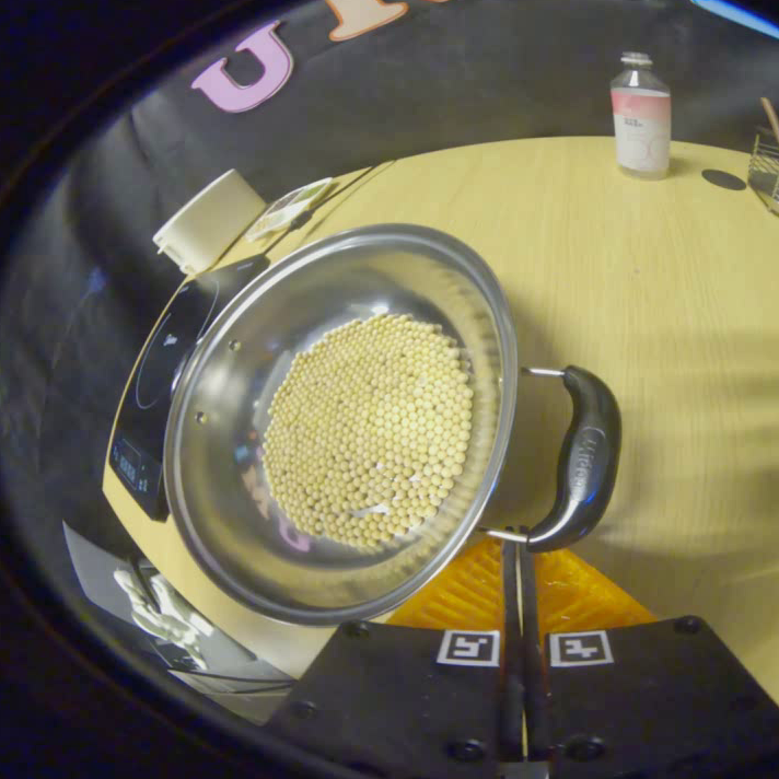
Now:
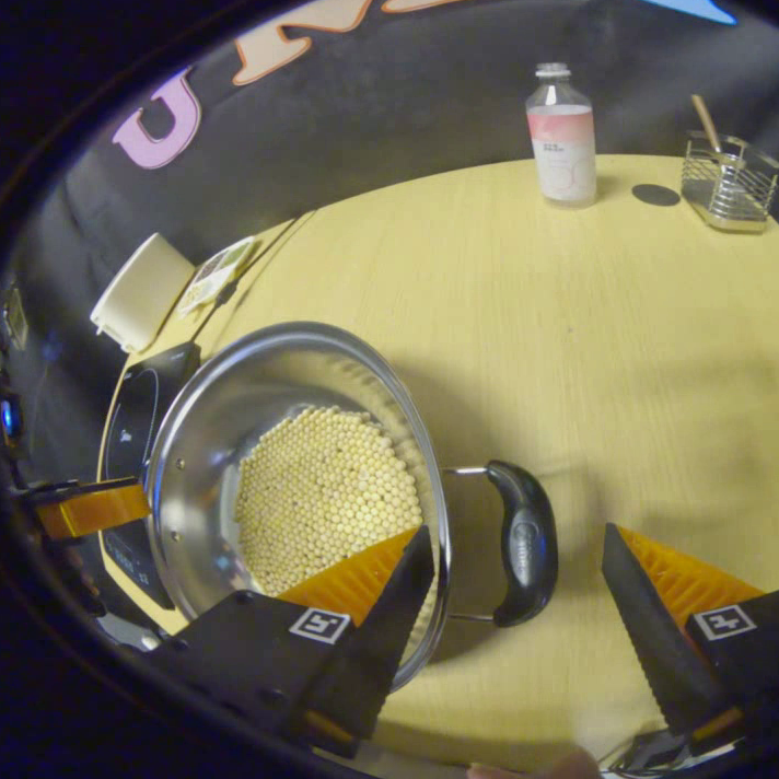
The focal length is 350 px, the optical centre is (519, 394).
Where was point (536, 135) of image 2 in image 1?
[618, 110]
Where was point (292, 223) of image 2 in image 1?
[371, 169]
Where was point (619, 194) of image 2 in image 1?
[690, 174]
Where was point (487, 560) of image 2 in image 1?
[528, 471]
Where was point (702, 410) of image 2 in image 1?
[753, 358]
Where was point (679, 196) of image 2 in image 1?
[746, 184]
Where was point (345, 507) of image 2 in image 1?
[393, 411]
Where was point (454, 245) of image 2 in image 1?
[533, 196]
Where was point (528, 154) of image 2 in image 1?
[608, 128]
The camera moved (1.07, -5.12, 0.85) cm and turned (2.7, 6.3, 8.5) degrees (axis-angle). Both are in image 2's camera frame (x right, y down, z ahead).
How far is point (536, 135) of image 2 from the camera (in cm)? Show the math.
In image 1: (618, 110)
Lens distortion: too large to triangulate
Depth ≈ 24.8 cm
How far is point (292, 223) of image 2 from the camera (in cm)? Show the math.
In image 1: (371, 169)
Lens distortion: too large to triangulate
Depth ≈ 44.2 cm
